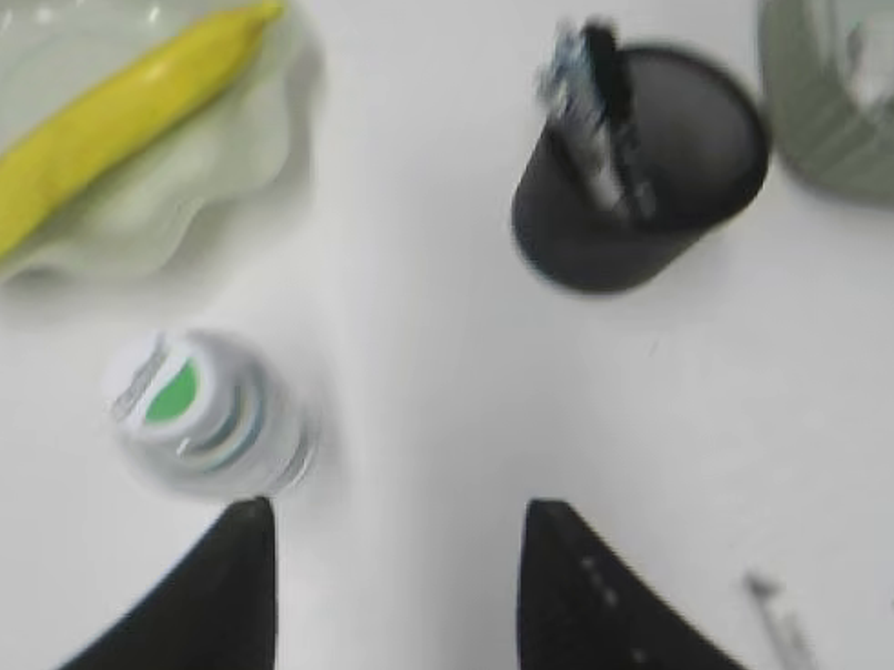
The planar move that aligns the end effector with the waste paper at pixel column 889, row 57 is 244 millimeters right and 39 millimeters up.
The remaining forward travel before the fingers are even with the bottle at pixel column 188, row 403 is 113 millimeters.
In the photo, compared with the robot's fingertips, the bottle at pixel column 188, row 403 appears higher.
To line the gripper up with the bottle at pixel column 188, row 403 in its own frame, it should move 53 millimeters left and 28 millimeters down.
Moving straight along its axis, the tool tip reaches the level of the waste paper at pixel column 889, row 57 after 360 millimeters.
